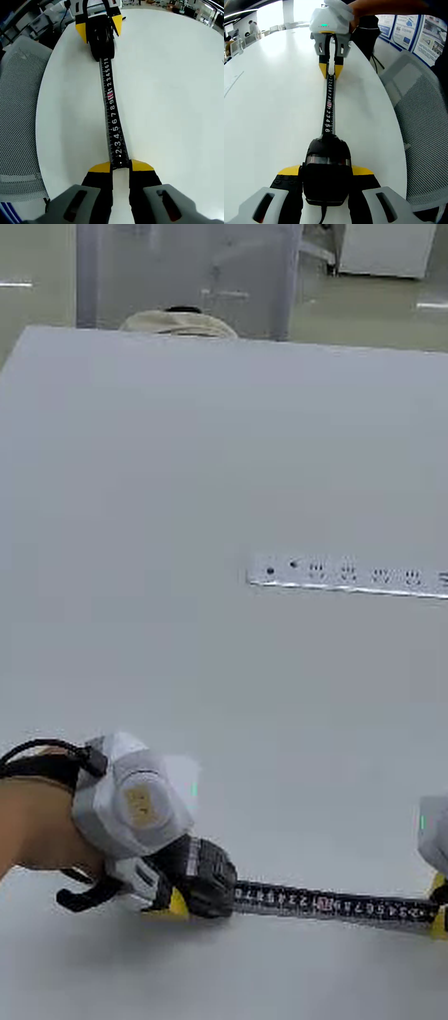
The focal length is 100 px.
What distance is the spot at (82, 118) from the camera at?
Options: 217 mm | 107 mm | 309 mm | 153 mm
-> 153 mm
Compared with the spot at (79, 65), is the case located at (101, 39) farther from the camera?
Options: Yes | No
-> No
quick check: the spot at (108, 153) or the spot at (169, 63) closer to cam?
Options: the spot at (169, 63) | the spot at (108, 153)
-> the spot at (108, 153)
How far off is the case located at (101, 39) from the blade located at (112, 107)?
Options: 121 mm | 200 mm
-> 121 mm
